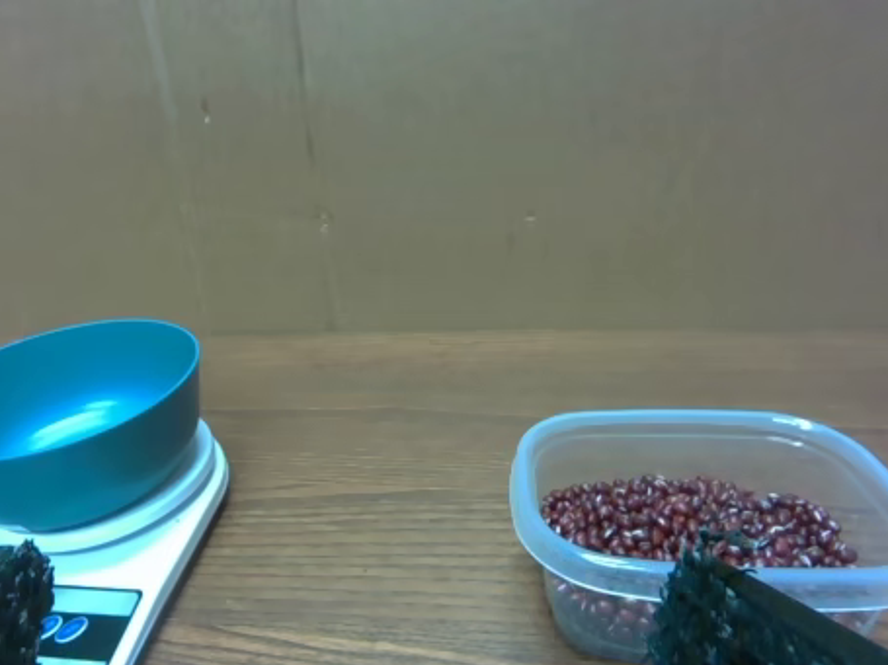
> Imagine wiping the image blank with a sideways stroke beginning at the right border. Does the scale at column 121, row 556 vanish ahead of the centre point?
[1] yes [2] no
2
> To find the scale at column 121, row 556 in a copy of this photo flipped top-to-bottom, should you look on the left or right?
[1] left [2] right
1
